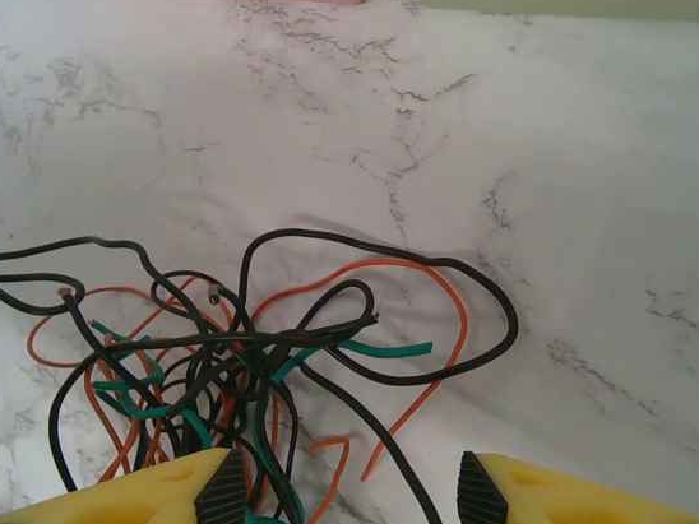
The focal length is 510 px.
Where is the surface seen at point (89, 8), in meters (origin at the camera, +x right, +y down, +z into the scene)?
(-0.162, -0.159, 0.319)

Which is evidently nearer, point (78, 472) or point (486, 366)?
point (486, 366)

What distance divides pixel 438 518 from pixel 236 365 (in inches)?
3.36

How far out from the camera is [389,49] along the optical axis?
0.650 ft

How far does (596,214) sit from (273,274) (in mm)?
114

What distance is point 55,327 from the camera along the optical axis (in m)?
0.253

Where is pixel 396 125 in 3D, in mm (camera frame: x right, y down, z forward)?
(17, -50, 188)

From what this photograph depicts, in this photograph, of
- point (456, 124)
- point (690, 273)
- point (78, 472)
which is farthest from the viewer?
point (78, 472)

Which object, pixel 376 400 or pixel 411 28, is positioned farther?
pixel 411 28

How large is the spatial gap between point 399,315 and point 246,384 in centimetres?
6.2

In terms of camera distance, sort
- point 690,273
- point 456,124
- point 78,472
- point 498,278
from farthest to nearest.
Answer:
point 78,472, point 456,124, point 498,278, point 690,273

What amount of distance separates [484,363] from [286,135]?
124 mm

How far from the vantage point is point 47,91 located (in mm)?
318

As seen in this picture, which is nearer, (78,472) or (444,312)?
(444,312)

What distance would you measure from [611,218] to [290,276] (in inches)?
4.35

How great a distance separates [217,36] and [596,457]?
241 mm

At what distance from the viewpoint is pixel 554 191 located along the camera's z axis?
0.154 metres

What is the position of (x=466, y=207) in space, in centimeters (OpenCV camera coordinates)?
(3.8, -1.8, 16.6)

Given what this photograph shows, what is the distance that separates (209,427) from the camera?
0.180 metres

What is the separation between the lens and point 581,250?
14.6 centimetres

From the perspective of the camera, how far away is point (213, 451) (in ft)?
0.279

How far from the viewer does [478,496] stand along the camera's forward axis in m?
0.080

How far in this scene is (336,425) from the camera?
167mm
